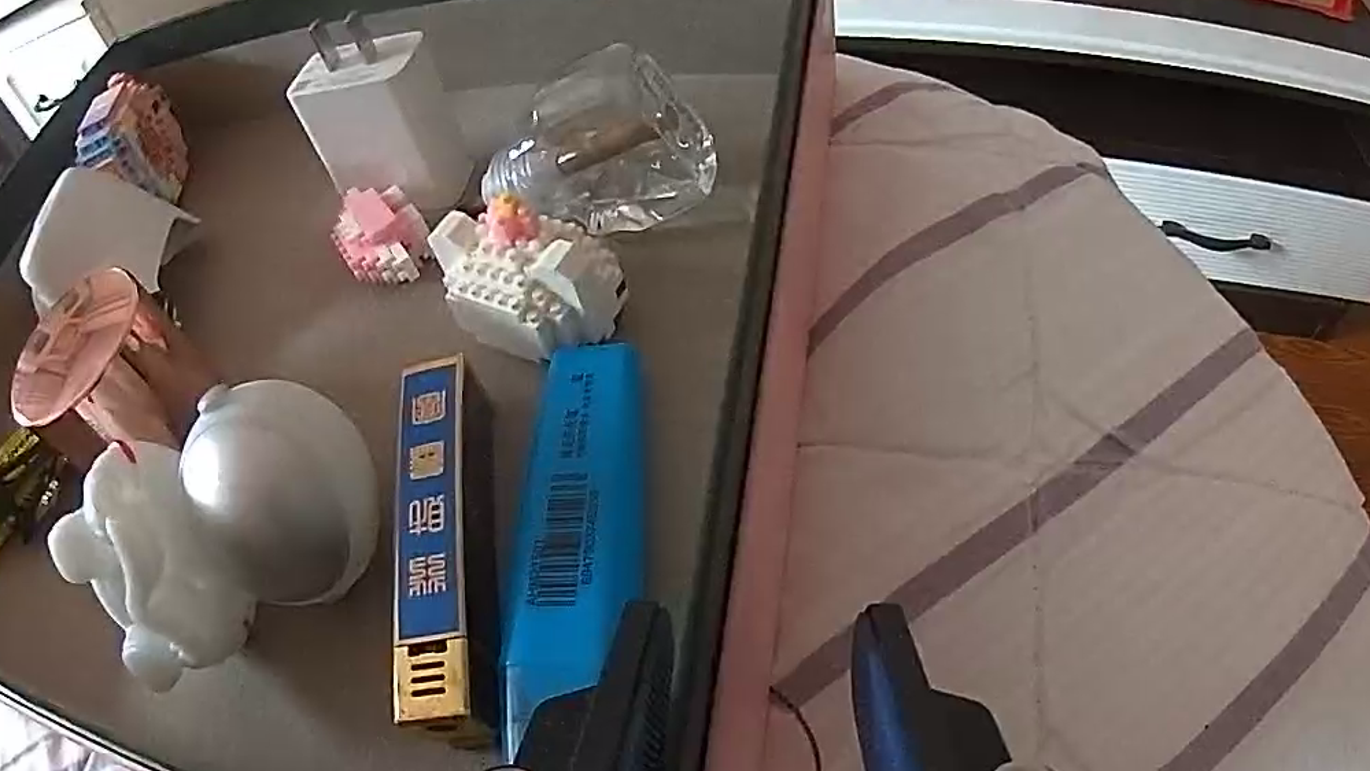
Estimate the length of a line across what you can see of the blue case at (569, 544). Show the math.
True size ≈ 2.5 cm
Endpoints: (515, 540), (645, 552)
Size in the image = √((645 - 515)² + (552 - 540)²) = 131 px
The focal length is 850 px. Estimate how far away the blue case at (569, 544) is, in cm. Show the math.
Depth = focal length · true size / size in the image = 850 · 2.5 / 131 = 16.2 cm
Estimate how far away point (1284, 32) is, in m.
0.77
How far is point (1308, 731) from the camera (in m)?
0.13
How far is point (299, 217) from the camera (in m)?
0.24
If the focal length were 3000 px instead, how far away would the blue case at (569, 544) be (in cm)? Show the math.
Depth = focal length · true size / size in the image = 3000 · 2.5 / 131 = 57.3 cm
